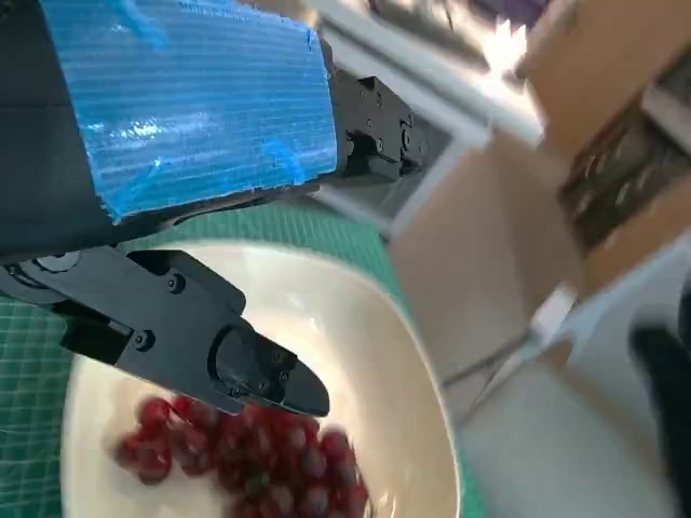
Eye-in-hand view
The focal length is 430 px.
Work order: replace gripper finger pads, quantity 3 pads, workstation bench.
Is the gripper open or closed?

Open

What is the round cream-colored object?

Bowl

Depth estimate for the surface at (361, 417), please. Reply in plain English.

The depth is 323 mm.

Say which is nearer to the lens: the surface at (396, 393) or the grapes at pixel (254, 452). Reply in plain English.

The grapes at pixel (254, 452) is closer.

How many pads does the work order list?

3 pads

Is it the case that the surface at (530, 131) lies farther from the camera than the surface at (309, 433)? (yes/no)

yes

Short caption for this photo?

Robot gripper over red fruit

